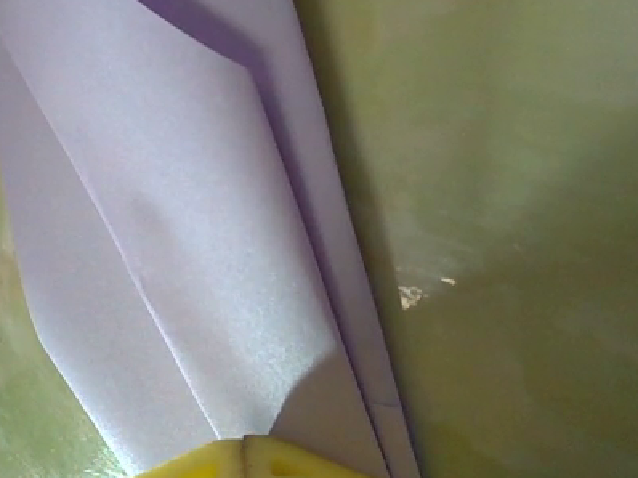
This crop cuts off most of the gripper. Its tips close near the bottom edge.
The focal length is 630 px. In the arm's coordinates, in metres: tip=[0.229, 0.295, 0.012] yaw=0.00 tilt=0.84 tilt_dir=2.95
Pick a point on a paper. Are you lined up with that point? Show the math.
Paper: at (194, 328)
Where the gripper would land, going straight down: (261, 458)
Offset right in the picture: about -0.012 m
Offset up in the picture: about 0.018 m
Picture right, in the arm's axes = (cos(yaw), sin(yaw)) = (cos(0.00), sin(0.00)) = (1.000, 0.000)
Picture up, in the arm's axes = (-sin(yaw), cos(yaw)) = (0.000, 1.000)
Move = offset right * picture right + offset up * picture up = -0.012 * (1.000, 0.000) + 0.018 * (0.000, 1.000) = (-0.012, 0.018) m
Target = tip + move = (0.229, 0.295) + (-0.012, 0.018) = (0.217, 0.313) m
Distance to move = sqrt((-0.012)^2 + 0.018^2) = 0.022 m
Lined up (within 0.02 m)? 0.022 >= 0.02, so no
